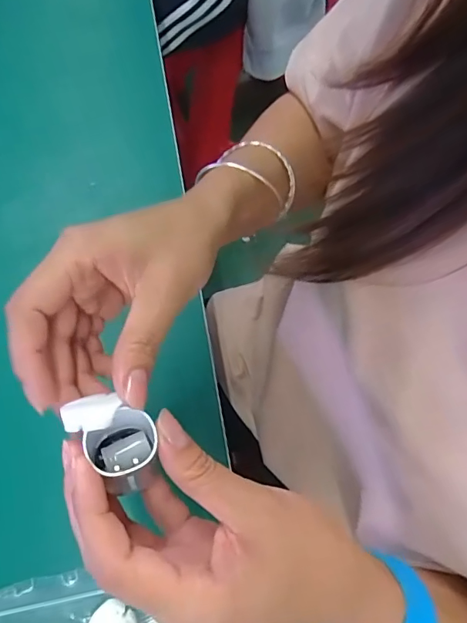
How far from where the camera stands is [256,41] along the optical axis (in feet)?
2.857

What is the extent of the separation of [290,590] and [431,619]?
0.244ft

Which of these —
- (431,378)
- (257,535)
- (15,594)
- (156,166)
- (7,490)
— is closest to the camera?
(257,535)

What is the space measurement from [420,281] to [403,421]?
2.68 inches

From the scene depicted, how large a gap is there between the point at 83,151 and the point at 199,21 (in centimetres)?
36.4

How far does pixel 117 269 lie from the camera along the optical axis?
20.5 cm

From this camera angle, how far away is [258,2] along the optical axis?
0.834 metres

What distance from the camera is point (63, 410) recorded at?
19.3cm

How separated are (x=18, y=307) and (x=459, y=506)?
203 millimetres

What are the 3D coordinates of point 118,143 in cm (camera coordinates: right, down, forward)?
(-17.3, -24.9, 67.5)

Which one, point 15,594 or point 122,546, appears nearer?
point 122,546

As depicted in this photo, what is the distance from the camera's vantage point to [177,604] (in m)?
0.165

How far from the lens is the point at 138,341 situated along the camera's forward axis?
20.1cm

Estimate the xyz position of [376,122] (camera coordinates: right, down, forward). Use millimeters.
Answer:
(67, -90, 231)

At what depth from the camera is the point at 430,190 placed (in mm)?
213

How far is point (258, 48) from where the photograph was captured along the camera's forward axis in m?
0.882

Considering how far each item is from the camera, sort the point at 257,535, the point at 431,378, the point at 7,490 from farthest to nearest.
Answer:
the point at 7,490 → the point at 431,378 → the point at 257,535

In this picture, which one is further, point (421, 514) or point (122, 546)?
point (421, 514)

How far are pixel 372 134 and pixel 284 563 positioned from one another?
0.635ft

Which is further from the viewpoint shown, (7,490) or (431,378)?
(7,490)

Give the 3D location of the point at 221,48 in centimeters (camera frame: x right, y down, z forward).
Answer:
(-2.6, -49.8, 87.7)

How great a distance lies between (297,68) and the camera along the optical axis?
0.354 m

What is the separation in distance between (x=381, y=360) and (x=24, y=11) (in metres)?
0.563
